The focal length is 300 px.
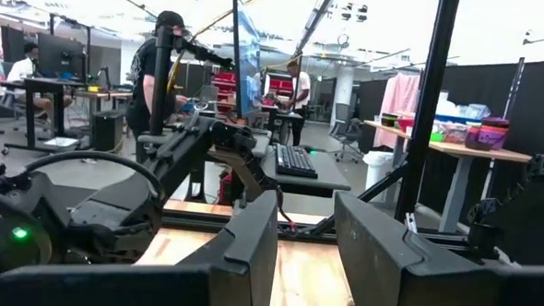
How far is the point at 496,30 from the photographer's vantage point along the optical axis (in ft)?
11.821

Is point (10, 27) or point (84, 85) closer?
point (84, 85)

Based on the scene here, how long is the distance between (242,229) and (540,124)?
2.841 meters

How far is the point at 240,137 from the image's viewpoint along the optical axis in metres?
0.465

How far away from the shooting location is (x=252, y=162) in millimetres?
559

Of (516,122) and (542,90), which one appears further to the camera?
(516,122)

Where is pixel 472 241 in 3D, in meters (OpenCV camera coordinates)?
(0.544, 0.241, 0.788)

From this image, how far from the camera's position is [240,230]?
0.073 m

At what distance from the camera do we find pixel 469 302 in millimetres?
41

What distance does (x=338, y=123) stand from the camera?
16.542ft

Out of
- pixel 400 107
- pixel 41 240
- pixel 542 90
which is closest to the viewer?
pixel 41 240

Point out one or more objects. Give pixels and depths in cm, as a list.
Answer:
- keyboard [299,160]: 122.7 cm

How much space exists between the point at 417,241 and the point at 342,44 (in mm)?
5413

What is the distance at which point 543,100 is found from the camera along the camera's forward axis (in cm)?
211.6

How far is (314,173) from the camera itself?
3.647 feet

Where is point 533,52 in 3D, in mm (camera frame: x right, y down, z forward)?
(3041, -1165, 3349)

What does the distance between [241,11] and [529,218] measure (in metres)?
2.753

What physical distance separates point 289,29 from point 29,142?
4047 millimetres
